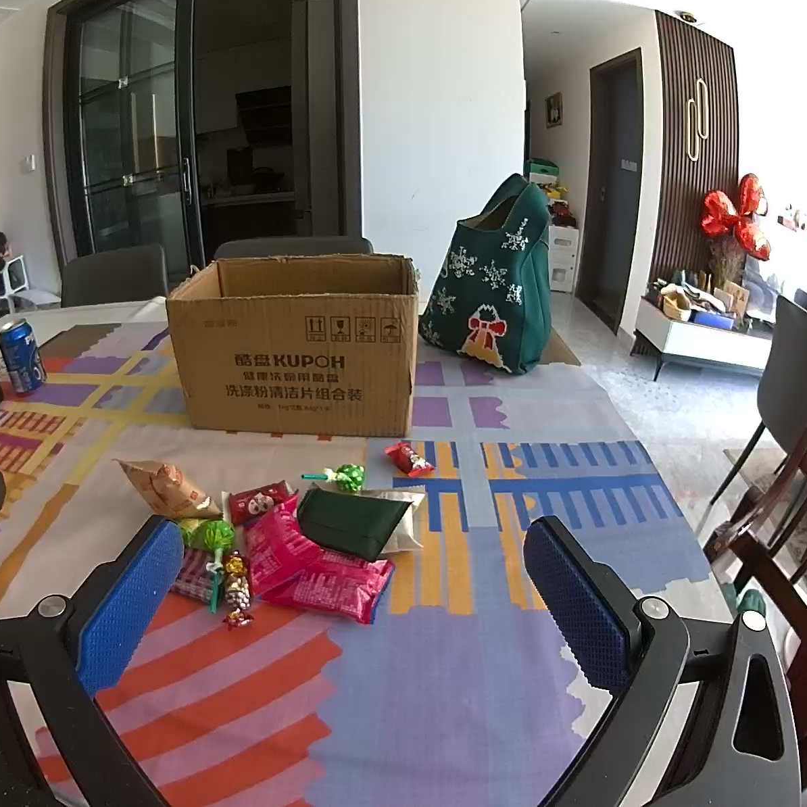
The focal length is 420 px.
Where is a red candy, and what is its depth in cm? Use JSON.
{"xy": [402, 454], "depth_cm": 37.3}
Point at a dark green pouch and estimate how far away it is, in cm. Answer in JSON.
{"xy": [338, 521], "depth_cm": 29.6}
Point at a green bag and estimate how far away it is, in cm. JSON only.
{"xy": [488, 307], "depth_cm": 49.3}
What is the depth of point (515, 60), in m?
1.064
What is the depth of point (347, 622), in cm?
24.5
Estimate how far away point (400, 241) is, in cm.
149.3
